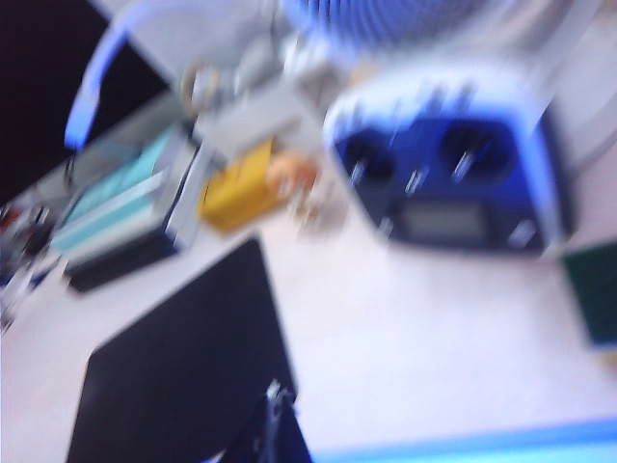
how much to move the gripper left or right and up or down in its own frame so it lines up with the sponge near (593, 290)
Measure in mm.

right 175 mm, down 89 mm

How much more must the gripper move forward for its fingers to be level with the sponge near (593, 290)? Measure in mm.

about 150 mm

